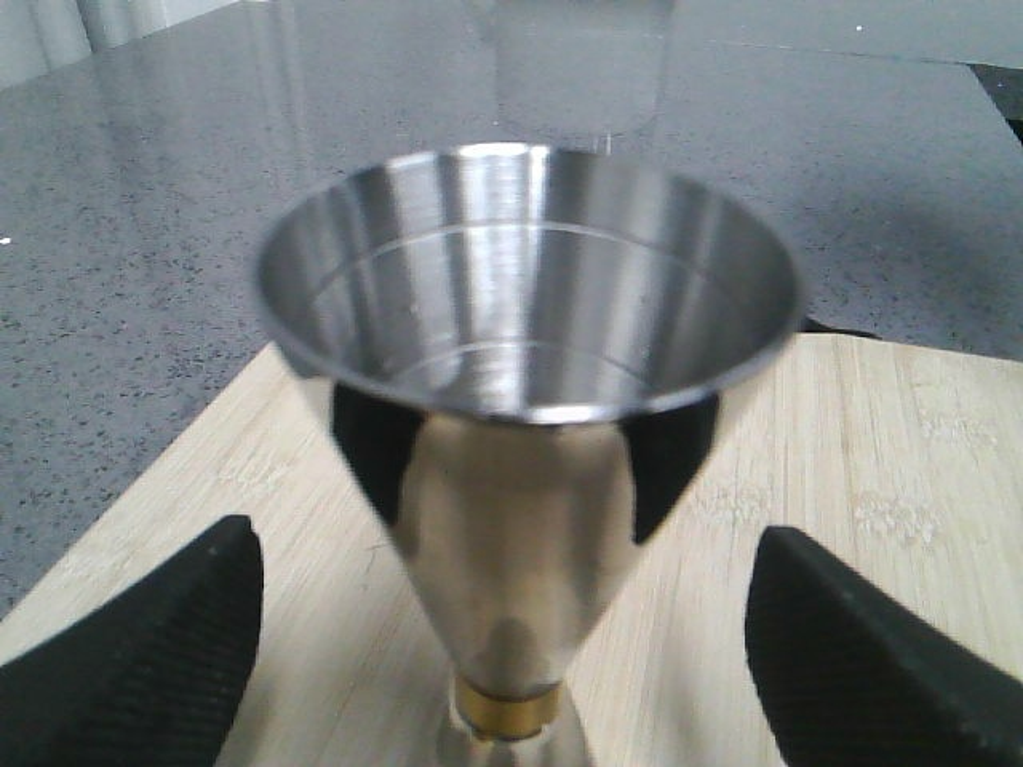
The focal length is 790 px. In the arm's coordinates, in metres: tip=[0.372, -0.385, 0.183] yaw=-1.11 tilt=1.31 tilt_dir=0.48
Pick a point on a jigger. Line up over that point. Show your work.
Jigger: at (523, 331)
Going straight down, the gripper lands at: (509, 575)
Error right in the image ~ 0.002 m
Error up in the image ~ 0.000 m
Image right, in the arm's axes = (cos(yaw), sin(yaw)) = (cos(-1.11), sin(-1.11)) = (0.445, -0.896)
Image up, in the arm's axes = (-sin(yaw), cos(yaw)) = (0.896, 0.445)
Move = error right * image right + error up * image up = 0.002 * (0.445, -0.896) + 0.000 * (0.896, 0.445) = (0.001, -0.002) m
Target = tip + move = (0.372, -0.385) + (0.001, -0.002) = (0.373, -0.387) m
Length of the move = sqrt(0.001**2 + (-0.002)**2) = 0.002 m
Already lined up (within 0.02 m)? 0.002 < 0.02, so yes
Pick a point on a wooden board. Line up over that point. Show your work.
Wooden board: at (875, 446)
Going straight down, the gripper lands at: (509, 575)
Error right in the image ~ 0.100 m
Error up in the image ~ 0.090 m
Image right, in the arm's axes = (cos(yaw), sin(yaw)) = (cos(-1.11), sin(-1.11)) = (0.445, -0.896)
Image up, in the arm's axes = (-sin(yaw), cos(yaw)) = (0.896, 0.445)
Move = error right * image right + error up * image up = 0.100 * (0.445, -0.896) + 0.090 * (0.896, 0.445) = (0.125, -0.050) m
Target = tip + move = (0.372, -0.385) + (0.125, -0.050) = (0.497, -0.435) m
Length of the move = sqrt(0.125**2 + (-0.050)**2) = 0.135 m
Already lined up (within 0.02 m)? 0.135 >= 0.02, so no
